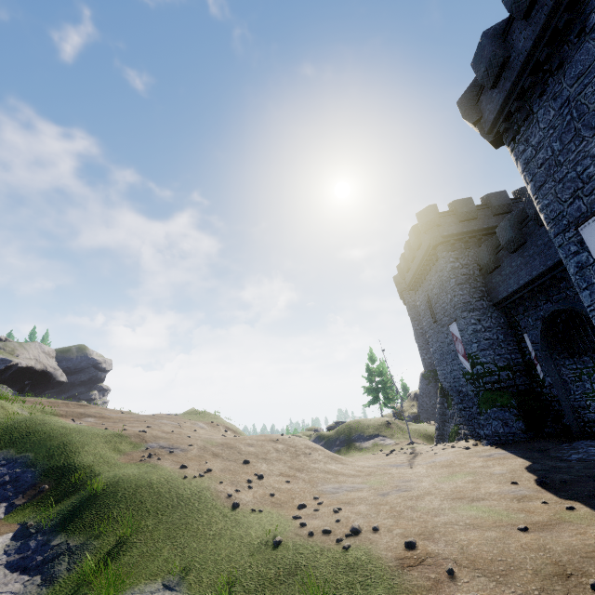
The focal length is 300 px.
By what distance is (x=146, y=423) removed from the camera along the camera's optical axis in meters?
21.9

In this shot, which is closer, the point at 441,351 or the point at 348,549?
the point at 348,549

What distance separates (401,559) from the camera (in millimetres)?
6629

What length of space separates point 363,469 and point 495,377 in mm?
11139

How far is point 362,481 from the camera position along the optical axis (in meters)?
13.3

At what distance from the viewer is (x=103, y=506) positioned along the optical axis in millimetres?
10336

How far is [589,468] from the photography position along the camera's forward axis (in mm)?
10695

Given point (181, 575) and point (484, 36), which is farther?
point (484, 36)

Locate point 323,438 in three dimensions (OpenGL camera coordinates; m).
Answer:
(2.99, -15.92, -33.62)

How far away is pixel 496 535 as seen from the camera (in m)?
6.84

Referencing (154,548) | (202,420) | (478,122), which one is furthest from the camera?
(202,420)

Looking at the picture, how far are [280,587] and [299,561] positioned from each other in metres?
0.75

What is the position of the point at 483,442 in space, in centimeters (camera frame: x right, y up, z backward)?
(1154, -901, -1842)

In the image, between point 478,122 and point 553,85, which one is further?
point 478,122

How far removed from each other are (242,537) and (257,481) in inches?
166

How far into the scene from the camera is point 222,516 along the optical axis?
9.86 metres

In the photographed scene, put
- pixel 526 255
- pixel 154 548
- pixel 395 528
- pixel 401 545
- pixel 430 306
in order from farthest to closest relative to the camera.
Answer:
pixel 430 306 > pixel 526 255 > pixel 154 548 > pixel 395 528 > pixel 401 545

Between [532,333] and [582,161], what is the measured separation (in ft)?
38.6

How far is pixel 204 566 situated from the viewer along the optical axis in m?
7.72

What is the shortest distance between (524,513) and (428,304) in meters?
21.7

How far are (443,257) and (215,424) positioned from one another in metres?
23.0

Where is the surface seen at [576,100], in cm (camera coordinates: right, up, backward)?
(932, 656, -993)

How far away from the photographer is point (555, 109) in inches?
425
